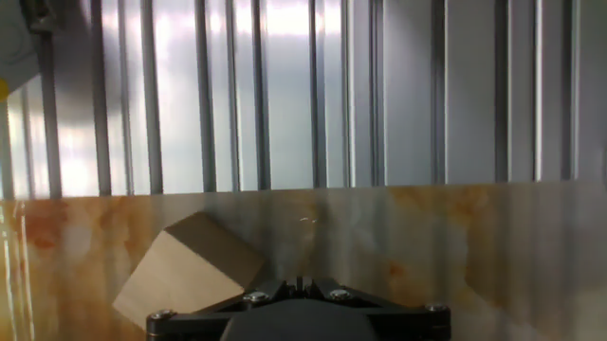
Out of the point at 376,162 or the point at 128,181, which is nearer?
the point at 376,162

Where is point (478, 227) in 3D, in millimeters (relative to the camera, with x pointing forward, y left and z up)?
(286, -114, -41)

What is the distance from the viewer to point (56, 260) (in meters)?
0.33

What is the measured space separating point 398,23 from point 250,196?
0.15 metres

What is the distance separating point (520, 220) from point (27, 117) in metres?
0.36

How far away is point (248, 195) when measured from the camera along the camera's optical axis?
30.4 cm

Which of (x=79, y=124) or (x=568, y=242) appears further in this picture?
(x=79, y=124)

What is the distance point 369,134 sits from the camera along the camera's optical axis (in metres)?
0.29

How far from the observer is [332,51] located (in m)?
0.29

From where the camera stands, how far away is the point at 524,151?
28.0cm

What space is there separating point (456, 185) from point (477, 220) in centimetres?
2.7

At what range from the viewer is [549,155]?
27.8 centimetres

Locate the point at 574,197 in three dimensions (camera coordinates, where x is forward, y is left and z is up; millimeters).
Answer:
(277, -173, -20)

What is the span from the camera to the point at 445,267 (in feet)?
0.95

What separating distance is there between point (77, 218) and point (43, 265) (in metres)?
0.05

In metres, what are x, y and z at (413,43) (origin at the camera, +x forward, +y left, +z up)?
(0.285, -0.071, 0.082)

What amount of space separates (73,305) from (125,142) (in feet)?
0.43

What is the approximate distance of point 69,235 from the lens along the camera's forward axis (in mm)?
322

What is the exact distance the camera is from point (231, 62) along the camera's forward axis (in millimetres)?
301

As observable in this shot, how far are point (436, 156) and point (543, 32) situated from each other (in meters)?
0.10

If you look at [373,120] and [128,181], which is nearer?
[373,120]
